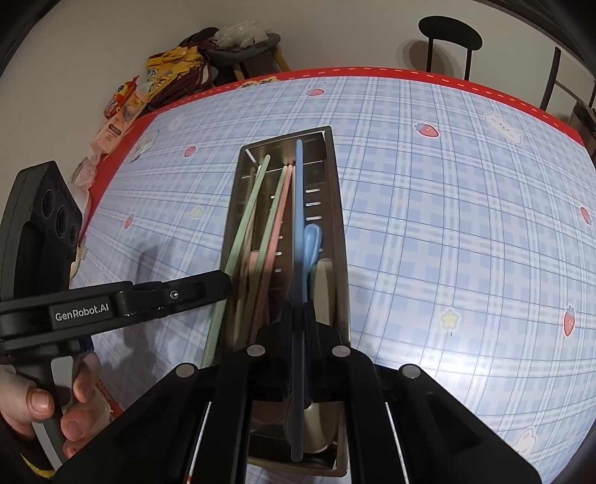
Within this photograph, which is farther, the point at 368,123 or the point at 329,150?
the point at 368,123

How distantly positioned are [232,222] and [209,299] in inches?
3.05

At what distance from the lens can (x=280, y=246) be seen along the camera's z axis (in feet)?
0.673

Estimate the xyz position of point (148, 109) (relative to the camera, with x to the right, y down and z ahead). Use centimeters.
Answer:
(-55.5, -51.5, 60.6)

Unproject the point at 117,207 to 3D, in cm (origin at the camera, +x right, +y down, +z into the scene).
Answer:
(-36.3, -8.2, 35.6)

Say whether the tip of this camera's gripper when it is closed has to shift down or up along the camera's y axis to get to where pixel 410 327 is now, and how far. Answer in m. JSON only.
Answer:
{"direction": "down", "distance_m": 0.024}

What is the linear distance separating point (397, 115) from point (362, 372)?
28.8 centimetres

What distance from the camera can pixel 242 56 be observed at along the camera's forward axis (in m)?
0.671

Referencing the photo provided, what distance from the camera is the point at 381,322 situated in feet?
0.523

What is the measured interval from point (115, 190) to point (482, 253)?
2.104ft

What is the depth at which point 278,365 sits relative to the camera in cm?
7.3

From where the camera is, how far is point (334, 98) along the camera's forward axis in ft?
0.911

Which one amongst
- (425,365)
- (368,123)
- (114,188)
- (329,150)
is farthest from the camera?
(114,188)

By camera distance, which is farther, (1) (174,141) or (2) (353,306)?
(1) (174,141)

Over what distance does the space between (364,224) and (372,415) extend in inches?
6.54

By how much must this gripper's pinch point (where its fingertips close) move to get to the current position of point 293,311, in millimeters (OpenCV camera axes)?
(-3, -4, -16)

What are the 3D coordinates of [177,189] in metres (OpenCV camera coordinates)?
(-0.176, -0.085, 0.297)

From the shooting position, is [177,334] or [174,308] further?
[177,334]

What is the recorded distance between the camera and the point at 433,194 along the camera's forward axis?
7.25 inches

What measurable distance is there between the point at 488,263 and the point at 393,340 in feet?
0.355

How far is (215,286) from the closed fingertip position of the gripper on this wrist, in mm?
52

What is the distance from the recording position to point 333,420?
11.5 cm

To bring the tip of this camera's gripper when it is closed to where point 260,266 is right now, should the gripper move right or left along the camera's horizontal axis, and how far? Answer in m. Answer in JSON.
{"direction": "left", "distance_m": 0.030}

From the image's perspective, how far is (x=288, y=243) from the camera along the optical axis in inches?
8.04

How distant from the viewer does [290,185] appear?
22.6 centimetres

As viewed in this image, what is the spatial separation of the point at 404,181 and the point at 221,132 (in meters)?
0.284

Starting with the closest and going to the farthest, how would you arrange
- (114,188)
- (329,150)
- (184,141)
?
(329,150), (184,141), (114,188)
